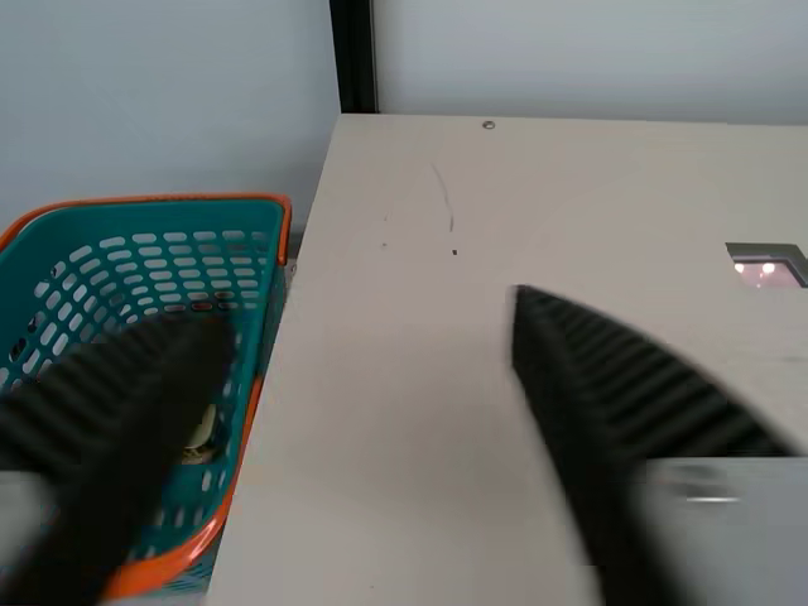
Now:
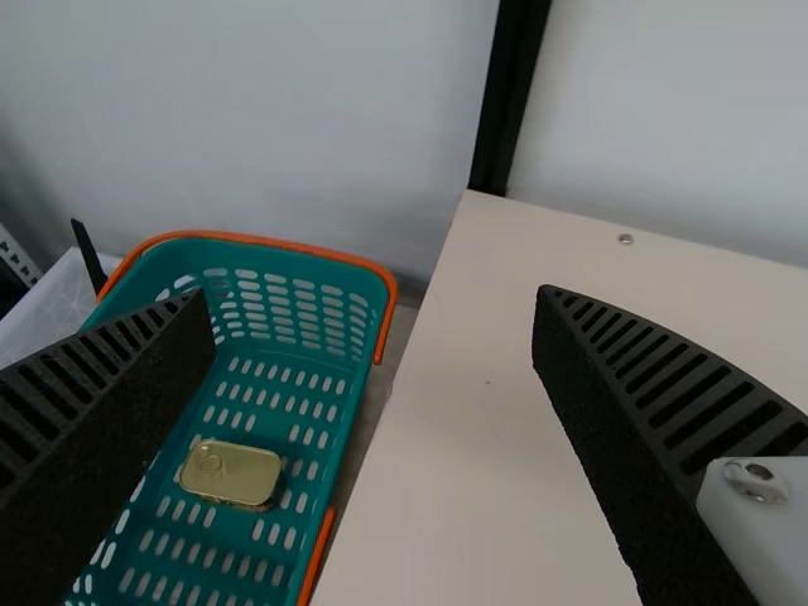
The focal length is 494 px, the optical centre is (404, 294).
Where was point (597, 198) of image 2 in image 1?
[460, 105]
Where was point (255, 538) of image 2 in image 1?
[205, 489]
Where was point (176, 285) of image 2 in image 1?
[71, 259]
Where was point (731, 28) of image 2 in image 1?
out of view
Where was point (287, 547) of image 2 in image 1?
hidden
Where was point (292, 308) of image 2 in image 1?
[200, 267]
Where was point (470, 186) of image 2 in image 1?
[343, 111]
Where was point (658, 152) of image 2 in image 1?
[497, 45]
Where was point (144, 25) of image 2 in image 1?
out of view
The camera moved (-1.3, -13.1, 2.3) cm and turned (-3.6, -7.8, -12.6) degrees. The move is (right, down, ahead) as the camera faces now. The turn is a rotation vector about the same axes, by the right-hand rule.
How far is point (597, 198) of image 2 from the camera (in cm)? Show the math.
Same point in image 1: (460, 105)
Lens distortion: small
Without the rotation = (460, 105) rotated by (3.6, 7.8, 12.6) degrees = (578, 88)
Parallax in y = 88 − 198 = -110 px
Pixels from centre = 88 − 294 = -206 px
Depth = (focal length × move down − pixels from centre × move ahead) ÷ parallax = (494 × (-13.1) − (-206) × 2.3) ÷ (-110) = (-6471.4 − (-473.8)) ÷ (-110) = -5997.6 ÷ (-110) = 54.5 cm
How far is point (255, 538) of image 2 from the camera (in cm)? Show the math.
Same point in image 1: (205, 489)
Lens distortion: small
Without the rotation = (205, 489) rotated by (3.6, 7.8, 12.6) degrees = (251, 408)
Parallax in y = 408 − 538 = -130 px
Pixels from centre = 408 − 294 = 114 px
Depth = (focal length × move down − pixels from centre × move ahead) ÷ parallax = (494 × (-13.1) − 114 × 2.3) ÷ (-130) = (-6471.4 − 262.2) ÷ (-130) = -6733.6 ÷ (-130) = 51.8 cm
